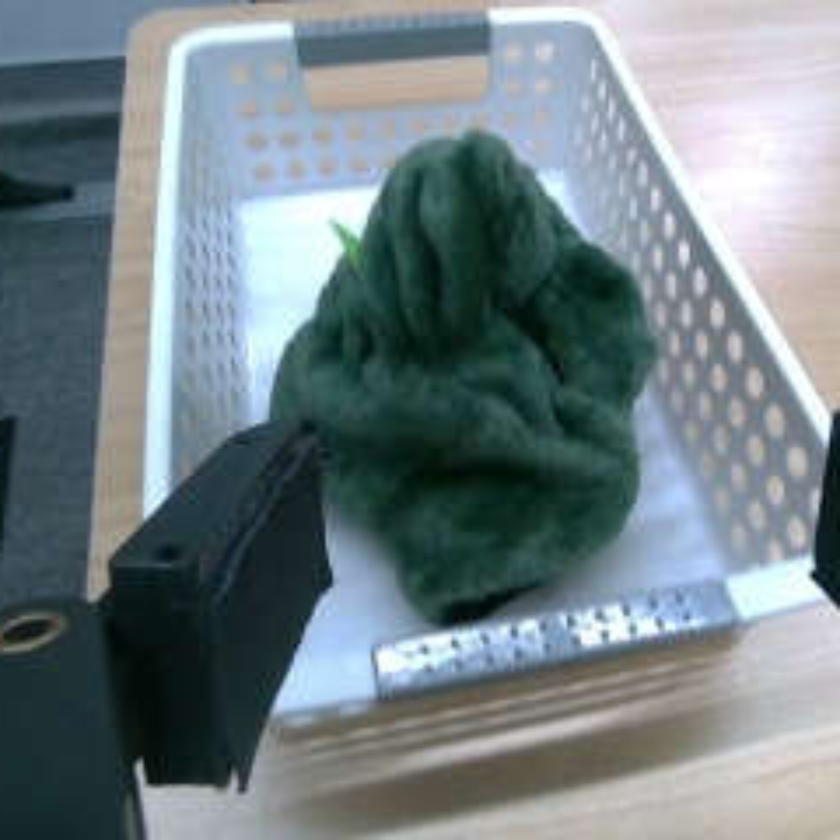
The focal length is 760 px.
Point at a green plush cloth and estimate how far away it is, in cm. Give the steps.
Position in the image: (463, 369)
Edge pixels: (365, 235), (601, 544)
Span in the image = sqrt((601 - 365)^2 + (544 - 235)^2) = 389 px
Physical span ≈ 11.1 cm
Distance = focal length * physical span / span in the image = 760 * 11.1 / 389 = 21.7 cm
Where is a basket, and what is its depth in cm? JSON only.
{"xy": [285, 148], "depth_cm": 33.0}
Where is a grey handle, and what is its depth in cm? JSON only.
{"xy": [414, 36], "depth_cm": 30.7}
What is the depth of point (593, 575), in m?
0.249
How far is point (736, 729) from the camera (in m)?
0.226
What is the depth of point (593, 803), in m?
0.213
